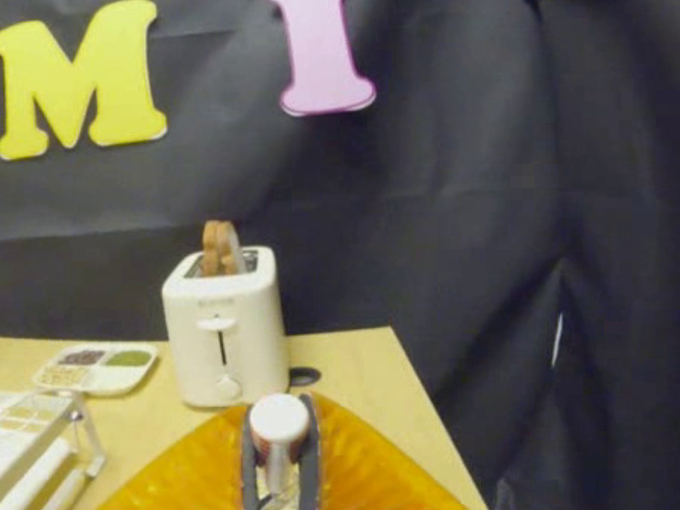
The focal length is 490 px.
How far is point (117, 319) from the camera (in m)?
0.825
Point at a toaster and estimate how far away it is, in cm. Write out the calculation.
Position in the image: (223, 308)
Edge pixels: (168, 335), (281, 319)
Apparent size = √((281 - 168)² + (335 - 319)²) = 114 px
Real size ≈ 12.0 cm
Depth = focal length · real size / apparent size = 490 · 12.0 / 114 = 51.6 cm
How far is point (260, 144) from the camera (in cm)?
81.0
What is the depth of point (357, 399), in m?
0.472
